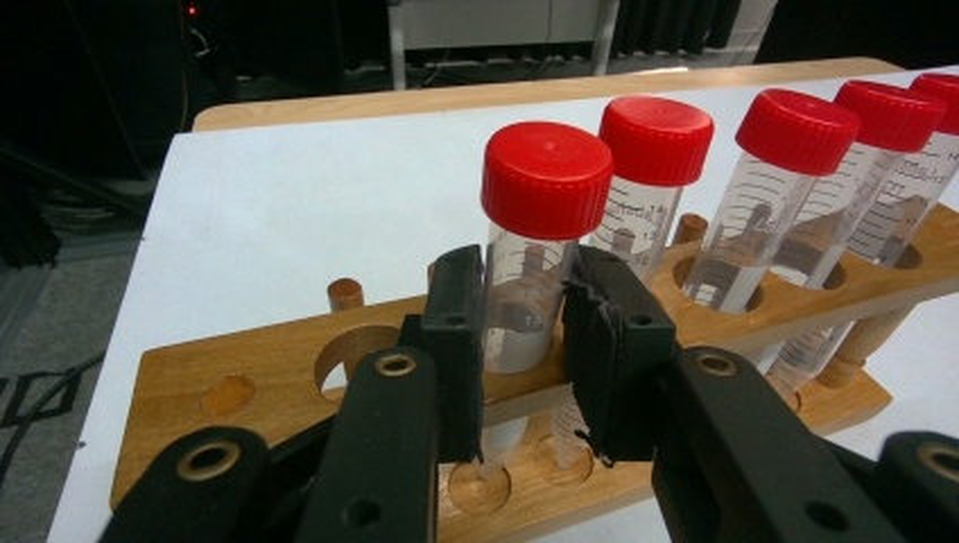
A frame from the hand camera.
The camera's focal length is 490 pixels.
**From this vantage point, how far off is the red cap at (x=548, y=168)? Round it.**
6 centimetres

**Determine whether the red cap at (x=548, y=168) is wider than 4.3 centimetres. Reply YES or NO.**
NO

